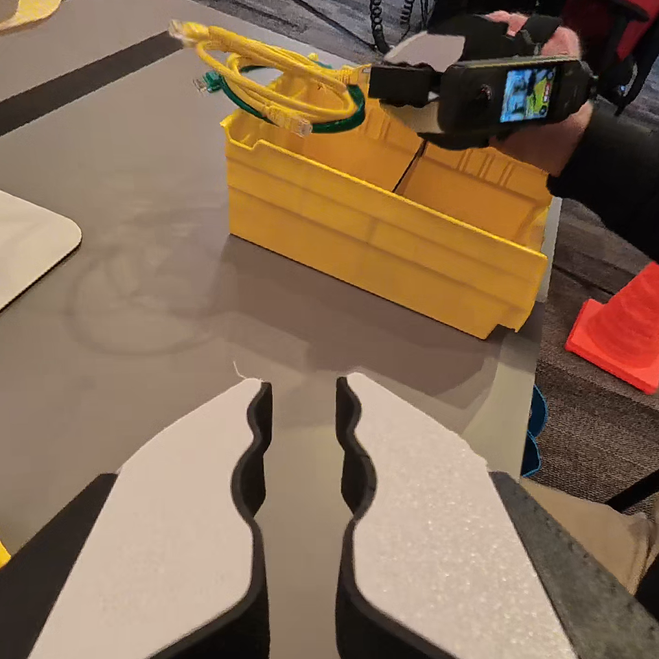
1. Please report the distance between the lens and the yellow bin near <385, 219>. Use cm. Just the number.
45.4
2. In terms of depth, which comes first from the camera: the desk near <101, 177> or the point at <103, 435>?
point at <103, 435>
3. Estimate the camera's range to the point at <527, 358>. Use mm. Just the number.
495
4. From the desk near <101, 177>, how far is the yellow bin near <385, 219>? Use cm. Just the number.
29.2
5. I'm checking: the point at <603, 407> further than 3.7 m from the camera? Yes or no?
No.
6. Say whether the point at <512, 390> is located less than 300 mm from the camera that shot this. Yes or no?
No.
